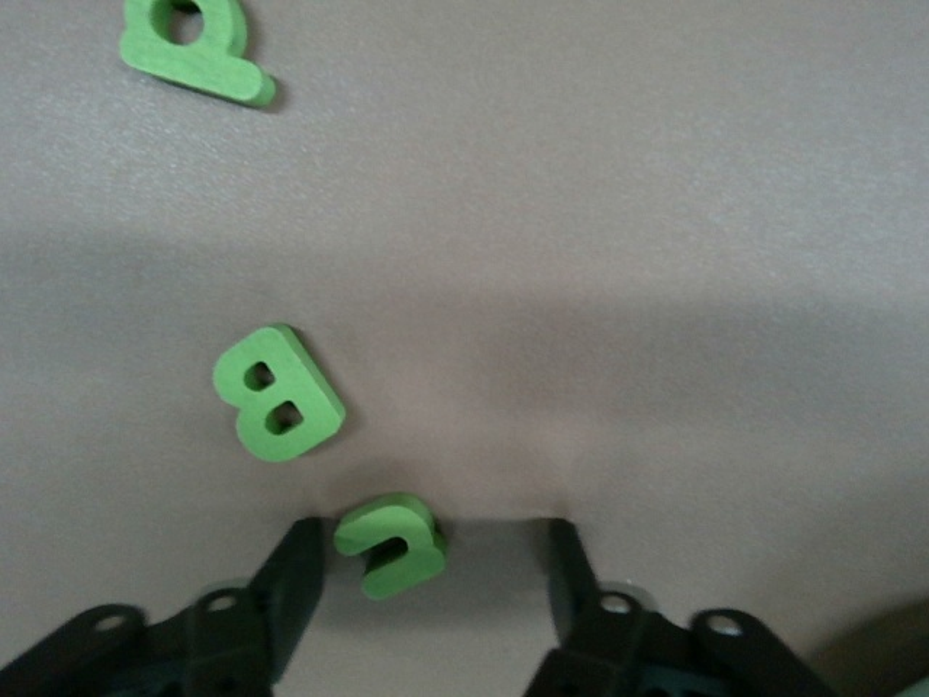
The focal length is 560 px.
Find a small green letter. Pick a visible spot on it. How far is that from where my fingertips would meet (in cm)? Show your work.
Where the fingertips would meet: at (433, 567), depth: about 16.4 cm
Small green letter: at (266, 376), depth: about 14.3 cm
Forward = object depth - fingertip depth = 14.3 - 16.4 = -2.1 cm
Right of the fingertips: about -4.1 cm
Down from the fingertips: about -5.7 cm
Total distance = sqrt(forward^2 + right^2 + down^2) = sqrt((-2.1)^2 + (-4.1)^2 + (-5.7)^2) = 7.3 cm
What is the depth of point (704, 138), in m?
0.133
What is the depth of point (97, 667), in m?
0.095
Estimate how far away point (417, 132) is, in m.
0.133
